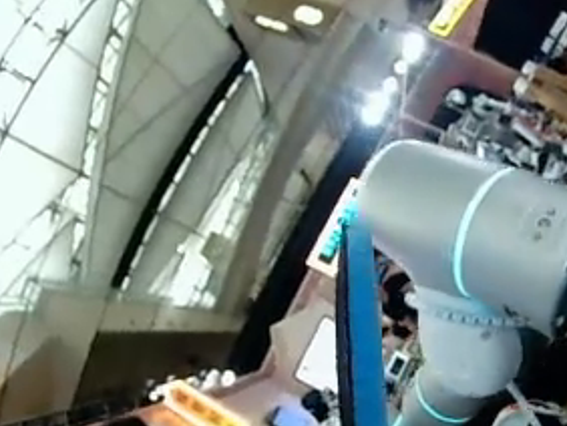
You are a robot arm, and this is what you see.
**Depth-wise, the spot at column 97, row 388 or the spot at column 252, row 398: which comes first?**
The spot at column 97, row 388.

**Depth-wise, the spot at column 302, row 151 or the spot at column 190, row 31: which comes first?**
The spot at column 190, row 31.

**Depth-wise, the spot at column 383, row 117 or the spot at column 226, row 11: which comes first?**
The spot at column 226, row 11.

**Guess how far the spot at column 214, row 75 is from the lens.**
Approx. 6.35 meters.

